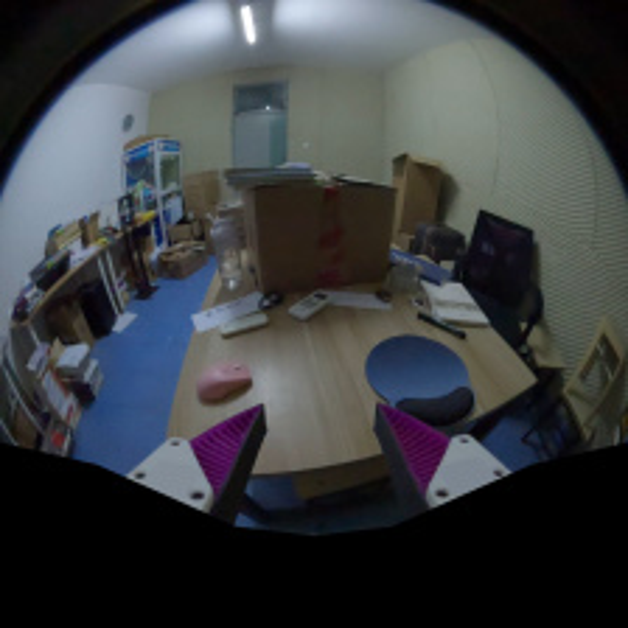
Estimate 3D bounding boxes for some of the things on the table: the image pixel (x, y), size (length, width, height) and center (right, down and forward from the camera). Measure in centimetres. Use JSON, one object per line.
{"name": "pink computer mouse", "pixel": [222, 379], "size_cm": [10.8, 6.4, 2.5], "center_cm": [-17.3, 12.3, 42.8]}

